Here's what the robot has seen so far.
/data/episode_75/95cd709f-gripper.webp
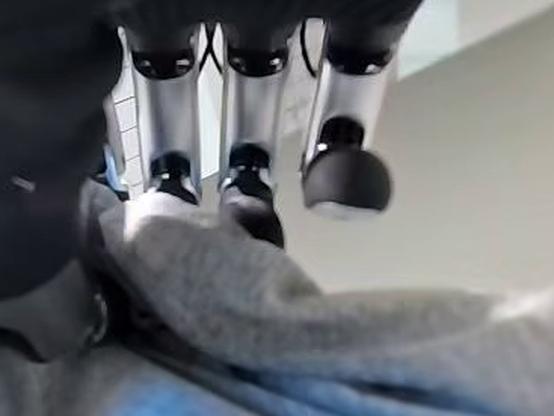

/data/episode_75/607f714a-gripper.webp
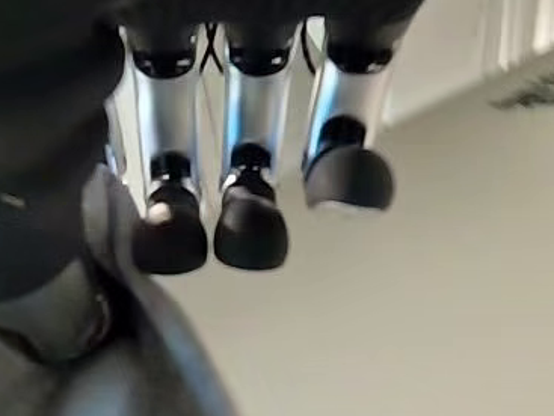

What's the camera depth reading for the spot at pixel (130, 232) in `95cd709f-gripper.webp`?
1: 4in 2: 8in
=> 1
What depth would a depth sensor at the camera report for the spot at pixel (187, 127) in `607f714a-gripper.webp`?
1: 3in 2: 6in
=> 2
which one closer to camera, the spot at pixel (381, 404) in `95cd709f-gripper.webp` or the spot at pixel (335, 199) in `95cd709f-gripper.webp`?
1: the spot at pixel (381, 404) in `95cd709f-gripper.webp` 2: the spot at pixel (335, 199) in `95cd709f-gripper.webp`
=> 1
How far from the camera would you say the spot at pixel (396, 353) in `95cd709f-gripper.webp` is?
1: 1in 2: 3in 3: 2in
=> 2
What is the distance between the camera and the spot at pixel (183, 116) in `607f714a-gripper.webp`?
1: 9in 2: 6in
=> 2
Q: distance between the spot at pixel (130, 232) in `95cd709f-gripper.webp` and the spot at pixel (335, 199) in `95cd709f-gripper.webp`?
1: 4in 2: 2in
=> 2
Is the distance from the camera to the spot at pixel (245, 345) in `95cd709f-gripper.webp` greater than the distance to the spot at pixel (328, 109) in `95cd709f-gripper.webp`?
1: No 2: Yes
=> 1
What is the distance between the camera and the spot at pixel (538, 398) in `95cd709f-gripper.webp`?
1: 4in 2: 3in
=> 2
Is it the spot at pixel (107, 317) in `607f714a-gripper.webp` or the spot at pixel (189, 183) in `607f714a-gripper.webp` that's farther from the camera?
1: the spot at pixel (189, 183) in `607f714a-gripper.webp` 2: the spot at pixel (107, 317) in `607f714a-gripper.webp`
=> 1
